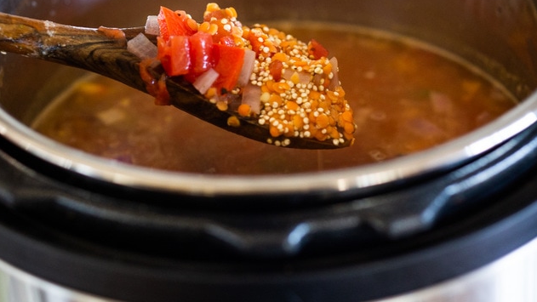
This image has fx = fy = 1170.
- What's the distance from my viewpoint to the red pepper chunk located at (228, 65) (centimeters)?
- 37.7 cm
